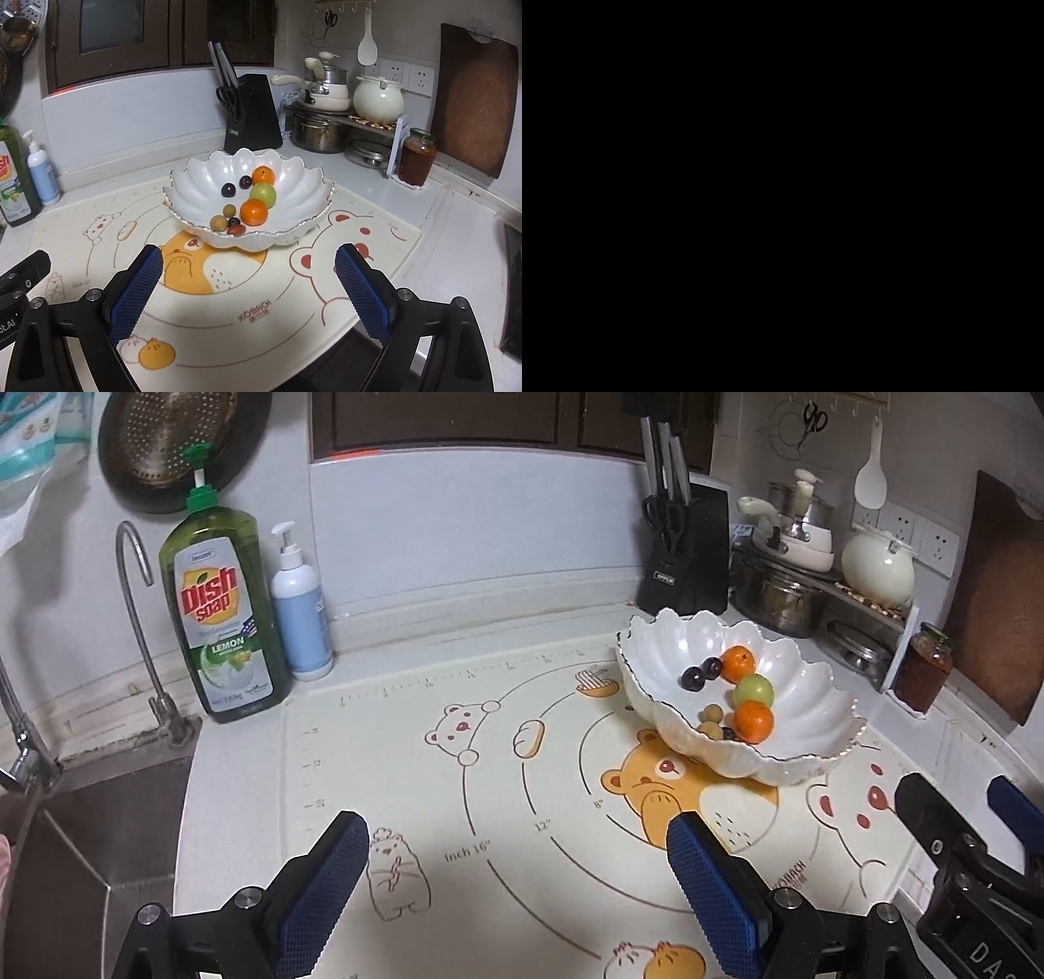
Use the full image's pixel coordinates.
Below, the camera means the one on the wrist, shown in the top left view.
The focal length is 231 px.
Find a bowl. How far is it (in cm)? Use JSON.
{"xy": [298, 181], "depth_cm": 45.8}
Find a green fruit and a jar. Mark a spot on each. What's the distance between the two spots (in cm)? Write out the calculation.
Green fruit: pixel (263, 195), depth ≈ 40.1 cm
Jar: pixel (416, 158), depth ≈ 47.9 cm
Gap across the image ≈ 41.8 cm
Depth gap = 47.9 − 40.1 = 7.8 cm
Straight-line distance = √(gap across the image² + depth gap²) = √(41.8² + 7.8²) = 42.5 cm
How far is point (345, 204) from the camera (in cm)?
44.9
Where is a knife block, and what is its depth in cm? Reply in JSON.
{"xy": [253, 115], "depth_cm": 61.0}
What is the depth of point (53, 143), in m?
0.42
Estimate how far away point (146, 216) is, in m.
0.40
